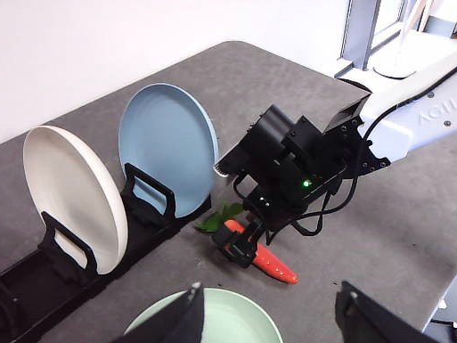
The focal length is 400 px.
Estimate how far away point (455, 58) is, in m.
0.354
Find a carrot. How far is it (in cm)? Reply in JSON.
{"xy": [266, 260], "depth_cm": 58.4}
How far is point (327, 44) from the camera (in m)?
1.609
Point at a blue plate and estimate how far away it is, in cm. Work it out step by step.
Position in the image: (167, 135)
Opposite edges: (128, 103), (212, 183)
Span in pixels = sqrt((212 - 128)**2 + (183 - 103)**2) = 116 px
Real span ~ 18.3 cm
Depth = focal length * real span / span in pixels = 400 * 18.3 / 116 = 63.1 cm
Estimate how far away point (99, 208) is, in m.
0.537
